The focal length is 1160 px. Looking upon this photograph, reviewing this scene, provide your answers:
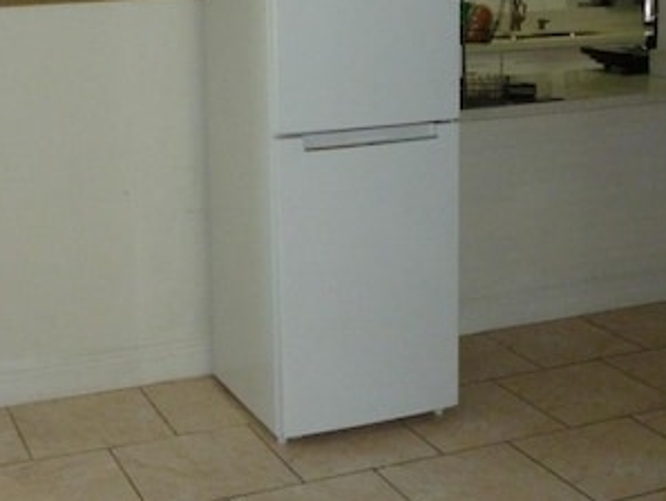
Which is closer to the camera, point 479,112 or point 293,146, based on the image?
point 293,146

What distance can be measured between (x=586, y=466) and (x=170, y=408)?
124 cm

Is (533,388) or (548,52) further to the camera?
(548,52)

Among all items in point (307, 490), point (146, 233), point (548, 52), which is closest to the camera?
point (307, 490)

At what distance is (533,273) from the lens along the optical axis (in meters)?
4.39

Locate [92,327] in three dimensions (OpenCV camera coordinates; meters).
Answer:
(-0.77, 0.25, 3.72)

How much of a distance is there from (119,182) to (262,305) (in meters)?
0.66

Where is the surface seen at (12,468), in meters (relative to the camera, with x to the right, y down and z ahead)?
(-0.89, 0.60, 3.25)

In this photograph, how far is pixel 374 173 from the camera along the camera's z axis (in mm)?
3262

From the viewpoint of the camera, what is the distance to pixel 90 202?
3.61m

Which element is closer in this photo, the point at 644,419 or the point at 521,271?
the point at 644,419

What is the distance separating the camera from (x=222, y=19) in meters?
3.39

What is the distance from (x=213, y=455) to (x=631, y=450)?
46.1 inches

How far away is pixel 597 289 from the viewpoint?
4522 millimetres

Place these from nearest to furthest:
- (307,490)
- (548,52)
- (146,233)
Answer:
(307,490) → (146,233) → (548,52)

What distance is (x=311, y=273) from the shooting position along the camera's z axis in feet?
10.7

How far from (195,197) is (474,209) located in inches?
41.6

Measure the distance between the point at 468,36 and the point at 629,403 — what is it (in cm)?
186

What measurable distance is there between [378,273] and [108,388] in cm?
102

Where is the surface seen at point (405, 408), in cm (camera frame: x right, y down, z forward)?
(21, 46, 348)

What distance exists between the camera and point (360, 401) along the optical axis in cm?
341

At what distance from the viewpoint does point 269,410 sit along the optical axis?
3414 mm

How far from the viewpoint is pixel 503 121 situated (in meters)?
4.14
